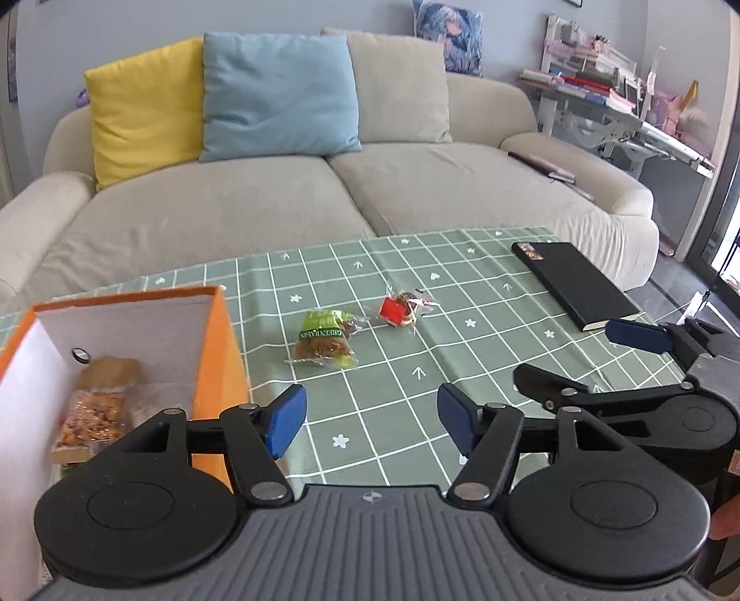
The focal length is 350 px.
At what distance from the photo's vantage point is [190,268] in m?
0.449

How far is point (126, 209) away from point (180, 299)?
0.564m

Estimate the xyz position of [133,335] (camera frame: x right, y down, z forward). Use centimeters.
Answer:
(-20.8, 2.3, 24.9)

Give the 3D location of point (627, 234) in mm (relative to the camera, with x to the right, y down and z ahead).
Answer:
(755, -221, 796)

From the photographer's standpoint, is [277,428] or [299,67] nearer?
[277,428]

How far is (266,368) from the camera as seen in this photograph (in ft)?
1.068

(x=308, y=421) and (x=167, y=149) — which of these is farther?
(x=167, y=149)

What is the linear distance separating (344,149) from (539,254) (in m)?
0.592

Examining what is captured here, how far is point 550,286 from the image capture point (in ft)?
1.503

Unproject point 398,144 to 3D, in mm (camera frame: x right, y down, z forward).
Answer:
(77, -482, 929)

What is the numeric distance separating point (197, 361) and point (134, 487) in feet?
0.829

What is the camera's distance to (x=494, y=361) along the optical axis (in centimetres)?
35.3

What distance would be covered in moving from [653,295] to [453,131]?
1.181 meters

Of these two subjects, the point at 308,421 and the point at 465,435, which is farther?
the point at 308,421

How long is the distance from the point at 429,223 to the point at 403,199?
9.3 centimetres

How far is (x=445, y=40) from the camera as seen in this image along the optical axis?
1.017 metres

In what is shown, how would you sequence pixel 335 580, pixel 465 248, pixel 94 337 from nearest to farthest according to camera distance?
pixel 335 580 → pixel 94 337 → pixel 465 248

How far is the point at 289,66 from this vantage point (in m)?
0.746

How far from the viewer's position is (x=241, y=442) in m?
0.078

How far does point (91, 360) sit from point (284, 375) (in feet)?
0.681

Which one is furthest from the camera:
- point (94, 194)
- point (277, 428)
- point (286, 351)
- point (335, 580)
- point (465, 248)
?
point (94, 194)

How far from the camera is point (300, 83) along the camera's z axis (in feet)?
2.521

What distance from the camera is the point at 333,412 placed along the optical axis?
0.297m
